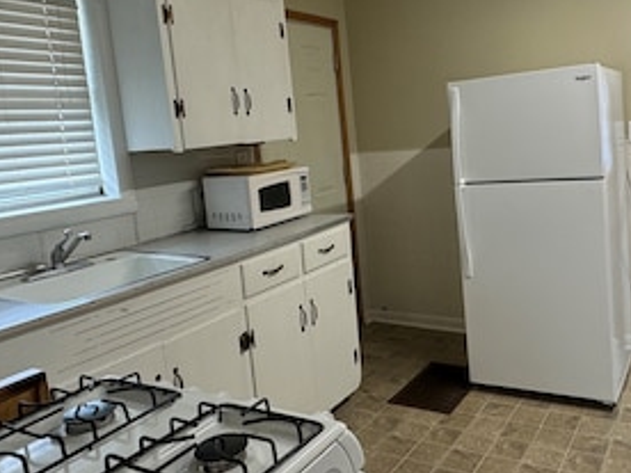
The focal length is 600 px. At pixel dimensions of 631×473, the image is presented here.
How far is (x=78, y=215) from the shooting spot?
2.65m

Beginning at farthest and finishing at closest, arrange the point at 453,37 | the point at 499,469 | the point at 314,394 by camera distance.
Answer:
1. the point at 453,37
2. the point at 314,394
3. the point at 499,469

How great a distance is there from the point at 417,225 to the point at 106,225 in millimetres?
2004

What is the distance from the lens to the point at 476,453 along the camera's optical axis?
8.31ft

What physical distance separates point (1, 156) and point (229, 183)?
36.5 inches

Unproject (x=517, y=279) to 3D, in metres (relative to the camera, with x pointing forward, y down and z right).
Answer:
(2.82, 0.20, 0.99)

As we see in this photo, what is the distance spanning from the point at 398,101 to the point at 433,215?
0.79m

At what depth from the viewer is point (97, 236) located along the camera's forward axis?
2.71 meters

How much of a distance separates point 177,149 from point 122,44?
0.53m

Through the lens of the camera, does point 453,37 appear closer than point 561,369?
No

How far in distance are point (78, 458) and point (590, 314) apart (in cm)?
226

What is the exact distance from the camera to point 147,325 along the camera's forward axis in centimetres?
216

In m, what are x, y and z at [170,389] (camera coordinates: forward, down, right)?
(1.28, 0.30, -0.28)

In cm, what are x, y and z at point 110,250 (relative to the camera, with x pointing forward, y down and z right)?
(276, 5, -86)

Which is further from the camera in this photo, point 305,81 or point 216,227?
point 305,81

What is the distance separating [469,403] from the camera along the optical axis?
298 cm

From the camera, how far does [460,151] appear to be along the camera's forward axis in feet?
9.31

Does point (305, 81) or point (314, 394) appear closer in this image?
point (314, 394)

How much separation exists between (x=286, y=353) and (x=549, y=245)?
129 cm

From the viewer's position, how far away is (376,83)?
13.0ft

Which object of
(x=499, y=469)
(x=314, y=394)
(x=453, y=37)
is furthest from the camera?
(x=453, y=37)

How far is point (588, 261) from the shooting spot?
8.42 feet

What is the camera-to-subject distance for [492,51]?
344 cm
